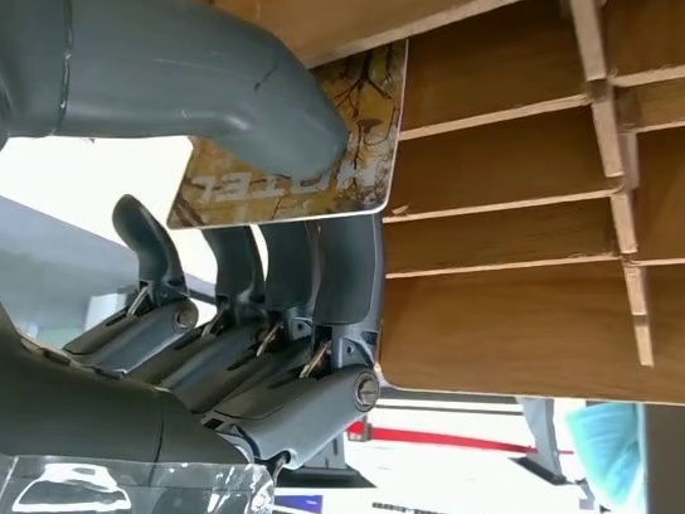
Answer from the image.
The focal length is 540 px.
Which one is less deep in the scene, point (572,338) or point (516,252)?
point (516,252)
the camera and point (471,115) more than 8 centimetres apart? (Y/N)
Y.
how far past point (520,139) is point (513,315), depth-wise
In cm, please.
6.1
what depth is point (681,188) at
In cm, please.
14.6
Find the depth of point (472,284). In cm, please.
21.9
